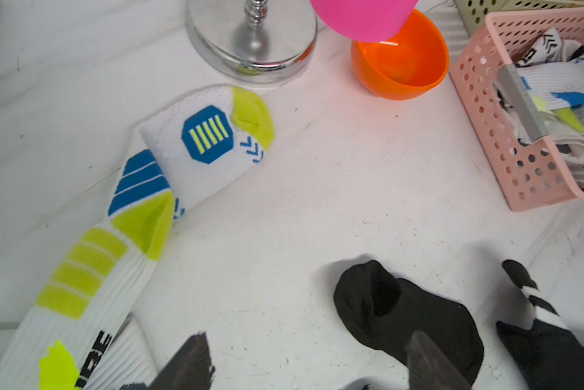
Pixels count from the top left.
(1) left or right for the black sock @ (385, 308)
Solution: right
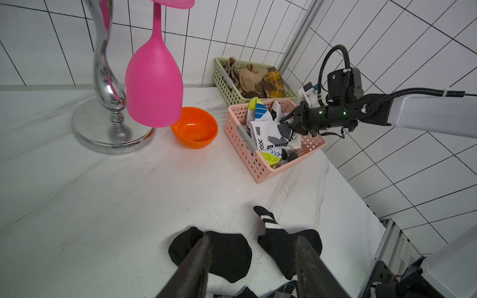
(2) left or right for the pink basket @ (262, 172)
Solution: right
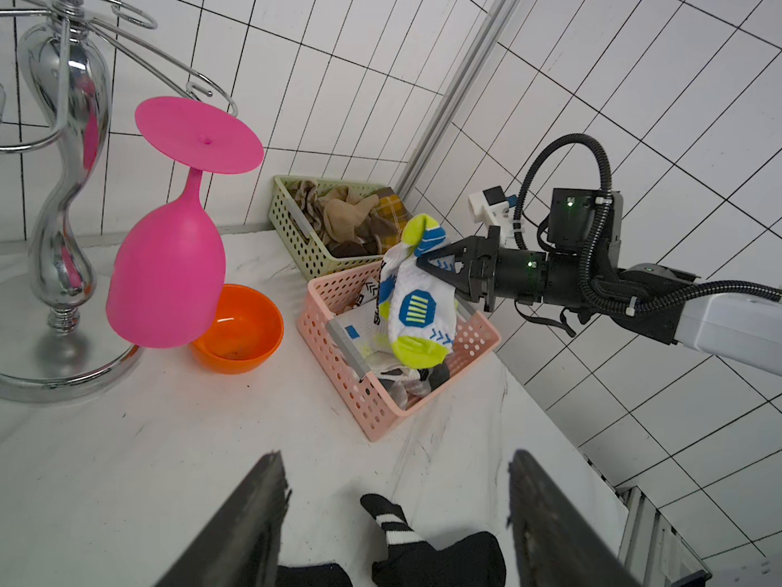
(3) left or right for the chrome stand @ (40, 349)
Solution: left
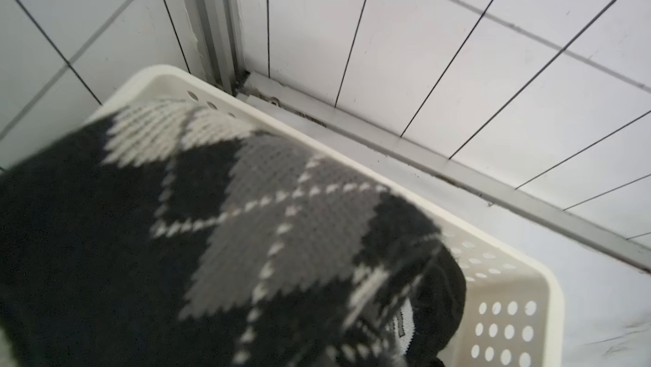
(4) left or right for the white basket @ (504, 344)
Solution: right
